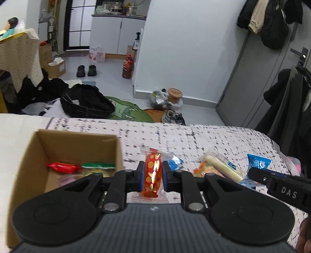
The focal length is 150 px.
[request] Where along the depth axis is the black bag at <86, 103>, counting from the camera? Measure in centimetres. Tell me briefly.
[reply] I'd estimate 86.3 centimetres.
[request] Of the red packet at <62, 167> and the small blue packet at <175, 162>, which has the smaller depth? Tell me briefly.
[reply] The nearer one is the red packet.
[request] Of the long cream bar at <223, 169> and the green packet at <98, 166>, which lies nearer to the camera? Tell me briefly.
[reply] That's the green packet.
